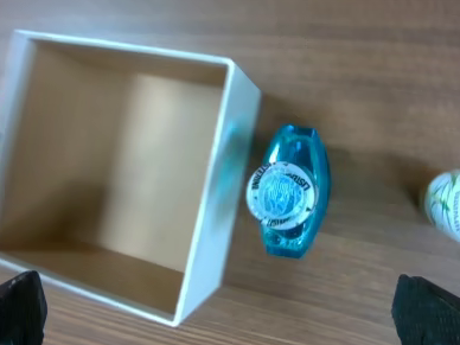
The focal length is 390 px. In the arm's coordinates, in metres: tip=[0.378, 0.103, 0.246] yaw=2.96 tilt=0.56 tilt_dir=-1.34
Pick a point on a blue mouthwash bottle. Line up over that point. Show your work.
Blue mouthwash bottle: at (288, 183)
Spot straight below the gripper: (283, 232)
Error right in the image ≈ 0.006 m
Error up in the image ≈ 0.027 m
Image right, in the arm's axes = (cos(yaw), sin(yaw)) = (cos(2.96), sin(2.96)) = (-0.984, 0.181)
Image up, in the arm's axes = (-sin(yaw), cos(yaw)) = (-0.181, -0.984)
Move = error right * image right + error up * image up = 0.006 * (-0.984, 0.181) + 0.027 * (-0.181, -0.984) = (-0.011, -0.025) m
Target = tip + move = (0.378, 0.103) + (-0.011, -0.025) = (0.367, 0.078) m
Distance to move = sqrt((-0.011)^2 + (-0.025)^2) = 0.027 m
Already lined up (within 0.02 m)? 0.027 >= 0.02, so no
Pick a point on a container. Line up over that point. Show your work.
Container: at (117, 159)
Spot straight below the gripper: (283, 232)
Error right in the image ≈ -0.184 m
Error up in the image ≈ 0.050 m
Image right, in the arm's axes = (cos(yaw), sin(yaw)) = (cos(2.96), sin(2.96)) = (-0.984, 0.181)
Image up, in the arm's axes = (-sin(yaw), cos(yaw)) = (-0.181, -0.984)
Move = error right * image right + error up * image up = -0.184 * (-0.984, 0.181) + 0.050 * (-0.181, -0.984) = (0.172, -0.083) m
Target = tip + move = (0.378, 0.103) + (0.172, -0.083) = (0.550, 0.020) m
Distance to move = sqrt(0.172^2 + (-0.083)^2) = 0.191 m
Already lined up (within 0.02 m)? 0.191 >= 0.02, so no
